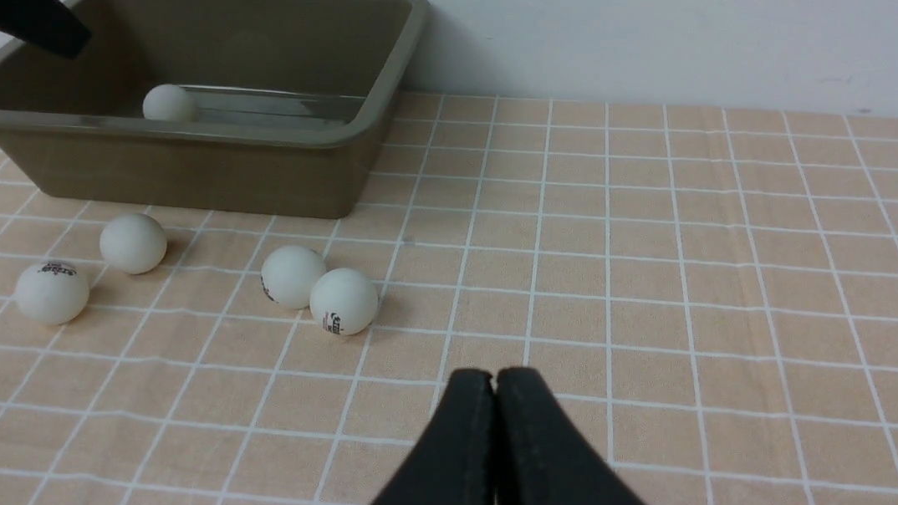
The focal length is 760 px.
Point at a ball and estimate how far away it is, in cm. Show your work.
Position in the image: (343, 303)
Opposite edges: (320, 325), (368, 278)
Size in the image = sqrt((368 - 320)^2 + (325 - 278)^2) = 67 px
True size ≈ 3.9 cm
Depth = focal length * true size / size in the image = 760 * 3.9 / 67 = 44.2 cm
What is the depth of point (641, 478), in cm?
38.3
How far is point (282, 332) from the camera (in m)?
0.468
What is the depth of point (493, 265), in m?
0.505
